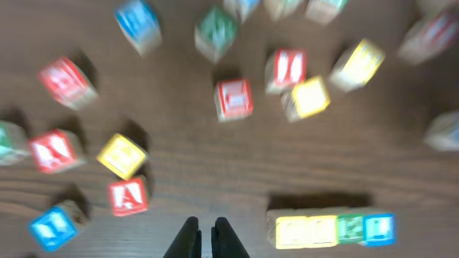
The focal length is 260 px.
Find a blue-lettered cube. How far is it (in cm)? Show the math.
Location: (60, 224)
Edges: (48, 211), (70, 240)
Size in the image = √((70 − 48)² + (240 − 211)²) = 36 px
Real size ≈ 3.2 cm
Distance = focal length × real size / size in the image = 260 × 3.2 / 36 = 23.1 cm
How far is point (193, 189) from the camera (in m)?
0.270
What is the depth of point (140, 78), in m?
0.270
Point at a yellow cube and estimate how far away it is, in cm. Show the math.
Location: (121, 156)
Edges: (107, 144), (137, 168)
Size in the image = √((137 − 107)² + (168 − 144)²) = 38 px
Real size ≈ 3.5 cm
Distance = focal length × real size / size in the image = 260 × 3.5 / 38 = 23.9 cm
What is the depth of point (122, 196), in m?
0.234
